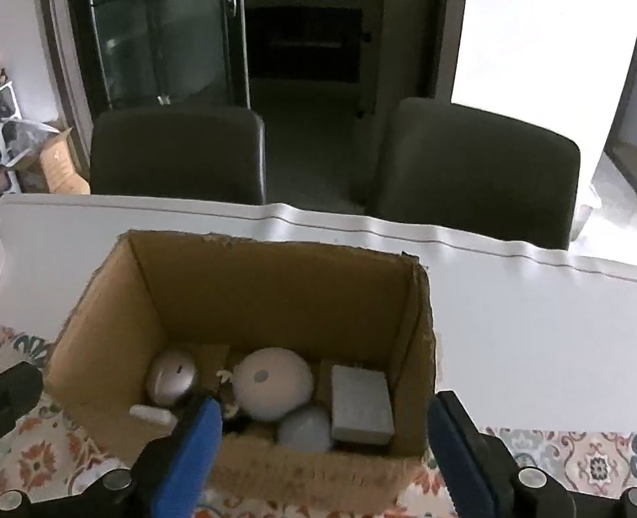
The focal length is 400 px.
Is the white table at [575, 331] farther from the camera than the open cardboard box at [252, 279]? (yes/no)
yes
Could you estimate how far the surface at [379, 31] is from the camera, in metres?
~1.314 metres
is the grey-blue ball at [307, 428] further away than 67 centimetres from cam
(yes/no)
no
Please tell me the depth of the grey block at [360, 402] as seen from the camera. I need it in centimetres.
~30.9 centimetres
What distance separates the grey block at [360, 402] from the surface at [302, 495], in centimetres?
~9.5 centimetres
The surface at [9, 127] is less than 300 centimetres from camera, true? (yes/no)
yes
